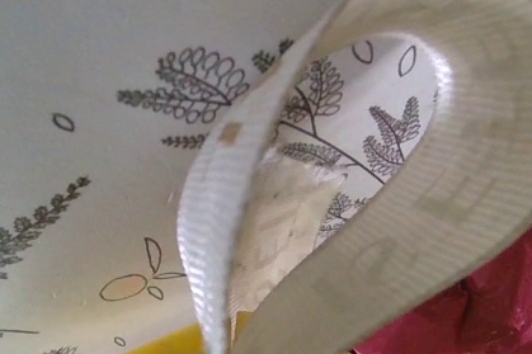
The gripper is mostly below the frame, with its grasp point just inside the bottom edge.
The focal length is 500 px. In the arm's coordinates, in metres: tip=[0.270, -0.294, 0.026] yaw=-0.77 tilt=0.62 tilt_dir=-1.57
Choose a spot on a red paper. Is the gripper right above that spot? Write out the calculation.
Red paper: at (516, 348)
Going straight down, the gripper lands at: (204, 291)
Offset right in the picture ~ 0.056 m
Offset up in the picture ~ -0.015 m
Picture right, in the arm's axes = (cos(yaw), sin(yaw)) = (cos(-0.77), sin(-0.77)) = (0.718, -0.696)
Picture up, in the arm's axes = (-sin(yaw), cos(yaw)) = (0.696, 0.718)
Move = offset right * picture right + offset up * picture up = 0.056 * (0.718, -0.696) + (-0.015) * (0.696, 0.718) = (0.030, -0.050) m
New position = tip + move = (0.270, -0.294) + (0.030, -0.050) = (0.300, -0.344) m
Distance to move = sqrt(0.030**2 + (-0.050)**2) = 0.058 m
Lined up (within 0.02 m)? 0.058 >= 0.02, so no
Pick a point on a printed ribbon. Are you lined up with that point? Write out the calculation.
Printed ribbon: at (488, 166)
Going straight down, the gripper lands at: (204, 291)
Offset right in the picture ~ 0.035 m
Offset up in the picture ~ 0.042 m
Picture right, in the arm's axes = (cos(yaw), sin(yaw)) = (cos(-0.77), sin(-0.77)) = (0.718, -0.696)
Picture up, in the arm's axes = (-sin(yaw), cos(yaw)) = (0.696, 0.718)
Move = offset right * picture right + offset up * picture up = 0.035 * (0.718, -0.696) + 0.042 * (0.696, 0.718) = (0.054, 0.006) m
New position = tip + move = (0.270, -0.294) + (0.054, 0.006) = (0.324, -0.288) m
Distance to move = sqrt(0.054**2 + 0.006**2) = 0.054 m
Lined up (within 0.02 m)? 0.054 >= 0.02, so no
